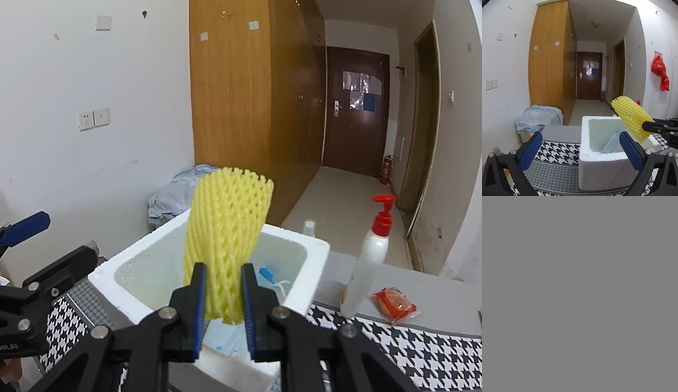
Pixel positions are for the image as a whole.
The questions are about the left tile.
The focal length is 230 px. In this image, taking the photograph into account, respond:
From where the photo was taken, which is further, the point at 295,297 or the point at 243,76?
the point at 243,76

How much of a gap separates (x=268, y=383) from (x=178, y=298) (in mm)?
79

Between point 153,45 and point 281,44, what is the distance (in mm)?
807

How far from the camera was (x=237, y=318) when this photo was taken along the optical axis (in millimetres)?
98

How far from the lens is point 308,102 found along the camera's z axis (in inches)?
83.93

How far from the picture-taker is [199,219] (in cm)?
14.2

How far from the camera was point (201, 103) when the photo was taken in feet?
4.77

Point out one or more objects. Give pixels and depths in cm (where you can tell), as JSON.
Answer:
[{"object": "white pump bottle", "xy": [368, 263], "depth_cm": 25.8}, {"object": "yellow foam net sleeve", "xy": [228, 232]}, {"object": "small red packet", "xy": [394, 306], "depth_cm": 28.1}]

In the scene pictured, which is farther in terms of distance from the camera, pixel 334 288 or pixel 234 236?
pixel 334 288

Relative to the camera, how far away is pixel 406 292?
1.066 ft

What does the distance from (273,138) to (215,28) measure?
33.08 inches

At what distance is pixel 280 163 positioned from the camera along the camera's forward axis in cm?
161.5

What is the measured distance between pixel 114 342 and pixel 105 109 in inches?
46.46

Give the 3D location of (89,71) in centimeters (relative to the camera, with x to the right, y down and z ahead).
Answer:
(-70.0, -61.4, 77.8)

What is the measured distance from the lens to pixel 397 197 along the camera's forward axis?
2.38 metres

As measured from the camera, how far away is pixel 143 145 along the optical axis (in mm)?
1207

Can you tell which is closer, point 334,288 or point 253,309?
point 253,309

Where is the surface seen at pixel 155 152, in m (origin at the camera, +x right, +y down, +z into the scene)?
(-0.519, -0.272, 1.310)
